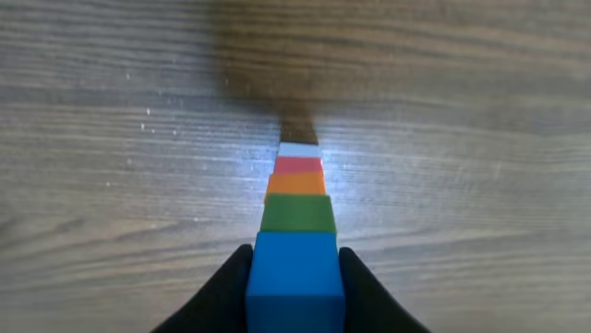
Prompt: Tell me how far it is between the spot at (x=401, y=315) and the spot at (x=401, y=192). In cm, please.
Response: 15.9 centimetres

Prompt: The spot at (x=485, y=245) or the spot at (x=401, y=315), farther from camera?
Response: the spot at (x=485, y=245)

Prompt: Compute the depth of the spot at (x=34, y=296) in camera coordinates. In cm, please.
Response: 24.9 centimetres

